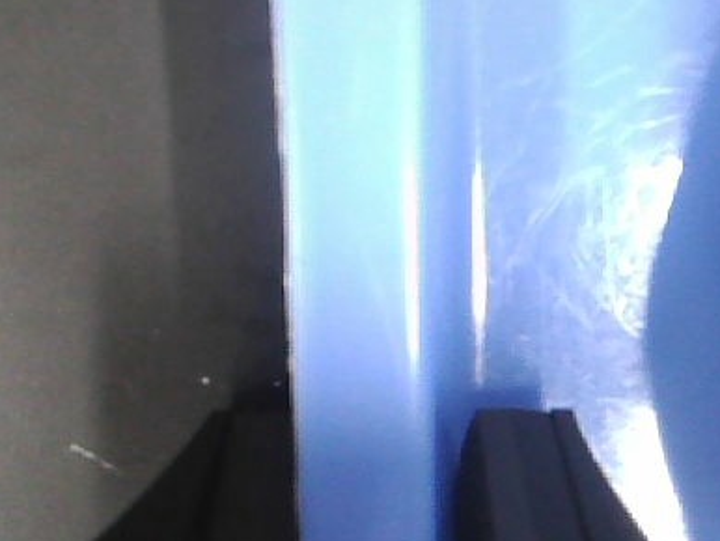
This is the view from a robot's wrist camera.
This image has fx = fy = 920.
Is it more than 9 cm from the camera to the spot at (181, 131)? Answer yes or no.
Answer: yes
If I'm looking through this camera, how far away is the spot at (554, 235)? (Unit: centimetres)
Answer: roughly 12.9 cm
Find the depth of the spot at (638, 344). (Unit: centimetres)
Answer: roughly 13.1 cm
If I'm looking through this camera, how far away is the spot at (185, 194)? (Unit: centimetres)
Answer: roughly 13.1 cm
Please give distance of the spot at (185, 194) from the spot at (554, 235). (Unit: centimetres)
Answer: roughly 5.2 cm
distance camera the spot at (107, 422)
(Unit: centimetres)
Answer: roughly 13.7 cm
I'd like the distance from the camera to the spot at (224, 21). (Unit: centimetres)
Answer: roughly 12.6 cm
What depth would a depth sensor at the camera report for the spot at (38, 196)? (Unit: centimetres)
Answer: roughly 13.1 cm
